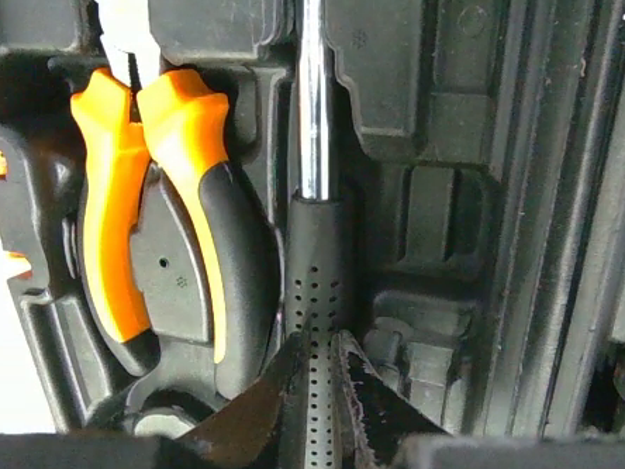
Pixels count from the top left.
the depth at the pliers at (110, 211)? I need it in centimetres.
15.4 cm
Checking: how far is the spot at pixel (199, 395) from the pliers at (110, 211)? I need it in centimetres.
7.2 cm
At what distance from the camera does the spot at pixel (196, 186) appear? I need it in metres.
0.139 m
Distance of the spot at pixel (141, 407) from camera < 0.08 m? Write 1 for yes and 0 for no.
0
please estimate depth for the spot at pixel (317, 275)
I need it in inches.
5.5 in
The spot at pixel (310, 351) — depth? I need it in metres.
0.146 m
